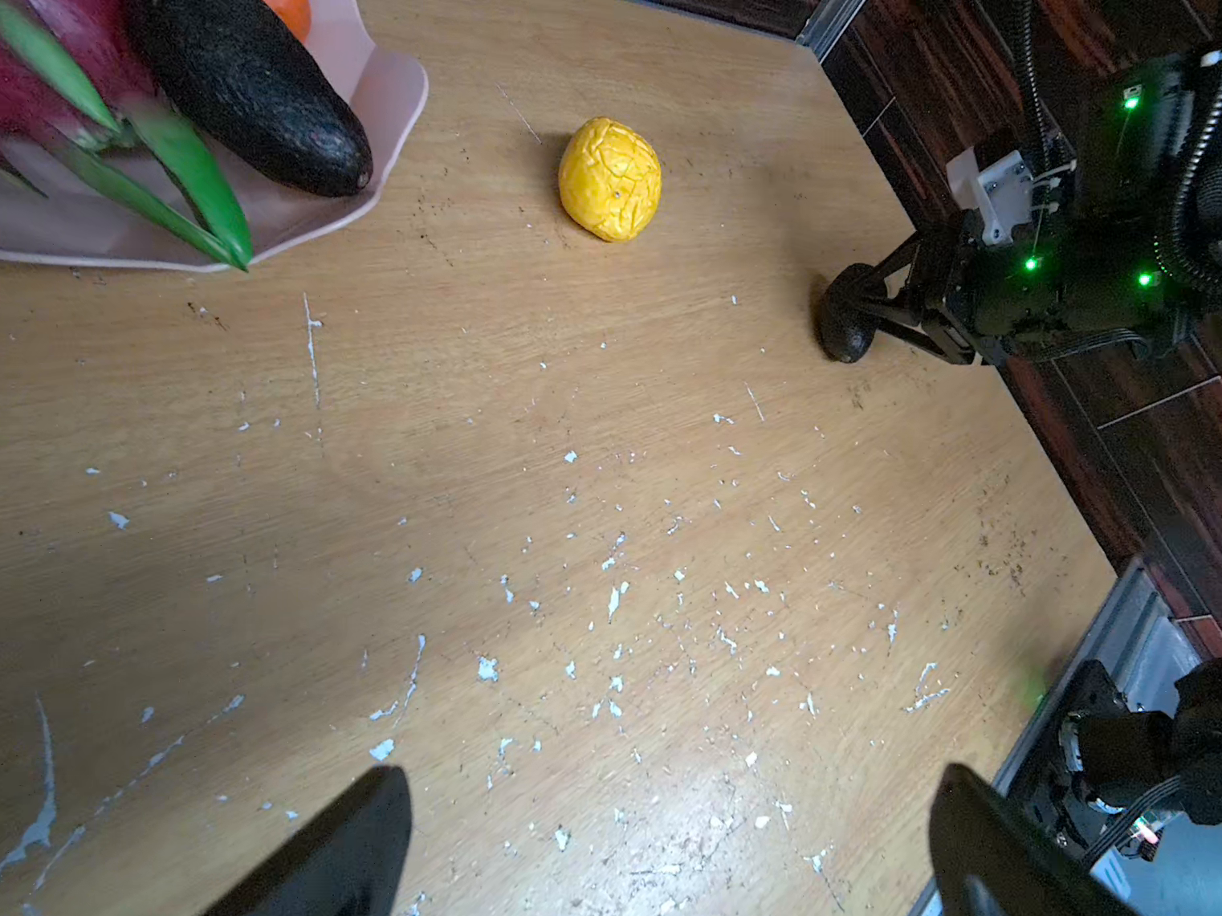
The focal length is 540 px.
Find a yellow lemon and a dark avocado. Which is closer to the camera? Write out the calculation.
Yellow lemon: pixel (610, 165), depth ≈ 33.9 cm
Dark avocado: pixel (230, 65), depth ≈ 19.0 cm
Comparison: 19.0 < 33.9
Closer to the camera: dark avocado
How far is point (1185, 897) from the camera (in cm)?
44.8
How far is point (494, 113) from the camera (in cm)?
38.1
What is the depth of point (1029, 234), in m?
0.325
